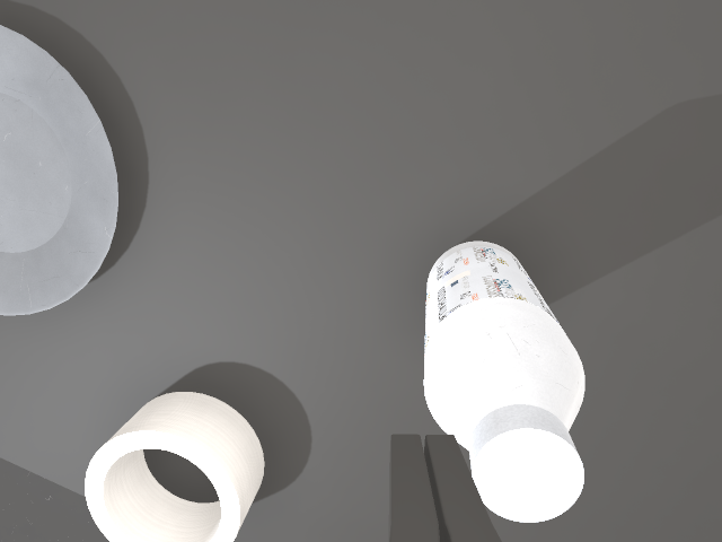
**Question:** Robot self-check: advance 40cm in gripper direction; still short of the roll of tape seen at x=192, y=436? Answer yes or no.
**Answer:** no

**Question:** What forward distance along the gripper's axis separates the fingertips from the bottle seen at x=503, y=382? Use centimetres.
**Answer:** Approximately 4.4cm.

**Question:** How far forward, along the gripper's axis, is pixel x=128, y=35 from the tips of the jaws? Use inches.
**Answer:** Pixel x=128, y=35 is 9.1in ahead.

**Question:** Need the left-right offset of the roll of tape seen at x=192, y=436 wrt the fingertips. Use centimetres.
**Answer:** 11.0cm to the left, approximately.

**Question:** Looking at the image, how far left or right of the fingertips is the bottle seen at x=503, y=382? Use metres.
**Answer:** Something like 0.032m to the right.

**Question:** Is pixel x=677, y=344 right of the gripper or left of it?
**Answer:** Right for pixel x=677, y=344.

